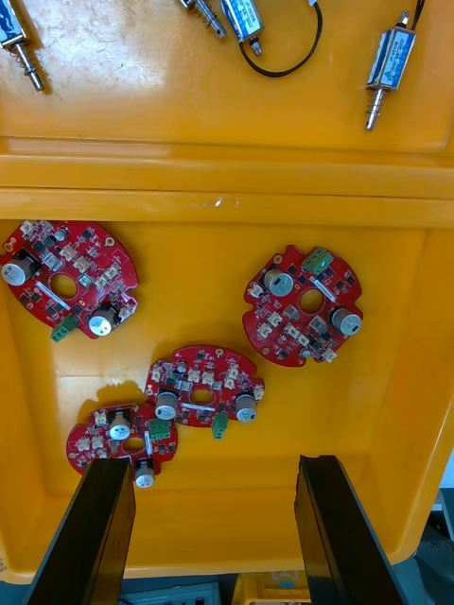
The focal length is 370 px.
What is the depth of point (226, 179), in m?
0.179
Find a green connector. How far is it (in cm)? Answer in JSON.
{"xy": [68, 324], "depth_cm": 26.0}
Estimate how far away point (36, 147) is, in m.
0.205
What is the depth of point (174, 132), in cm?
22.8
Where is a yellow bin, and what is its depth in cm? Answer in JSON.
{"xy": [199, 168], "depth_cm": 17.6}
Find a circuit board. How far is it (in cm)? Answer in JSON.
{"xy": [278, 324], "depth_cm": 26.9}
